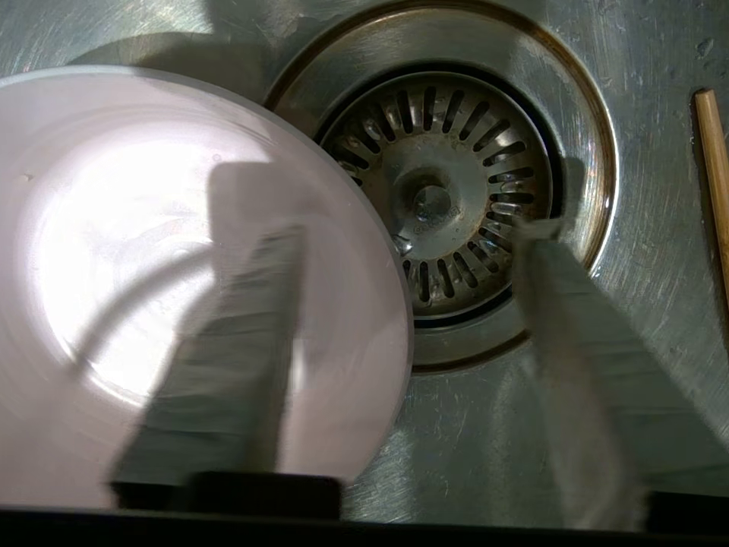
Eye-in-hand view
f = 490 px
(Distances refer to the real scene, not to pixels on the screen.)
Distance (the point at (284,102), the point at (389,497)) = 15 cm.
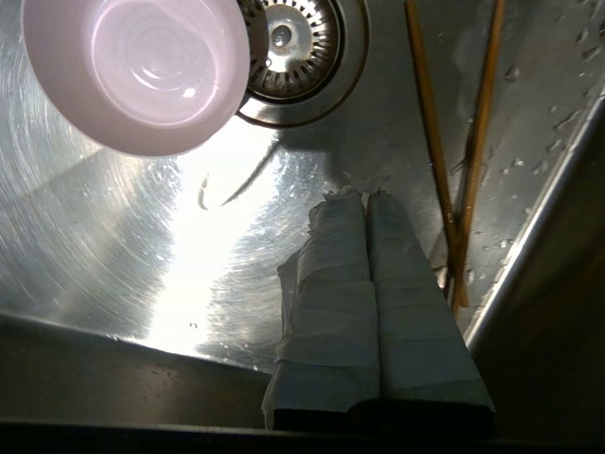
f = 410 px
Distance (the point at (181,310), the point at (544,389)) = 28 cm.
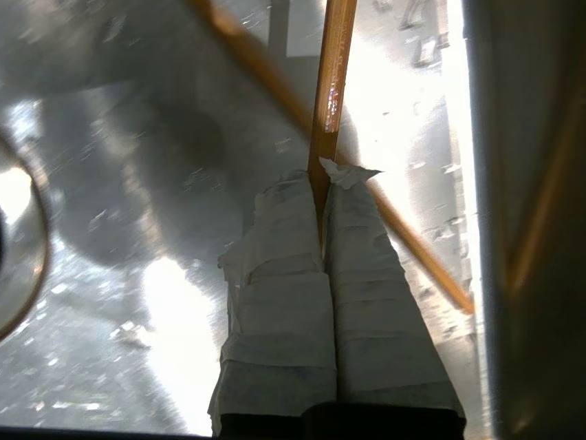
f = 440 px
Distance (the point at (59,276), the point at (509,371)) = 23 cm.
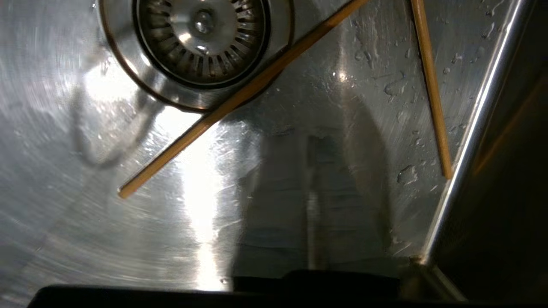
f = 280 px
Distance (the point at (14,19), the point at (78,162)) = 10 cm.
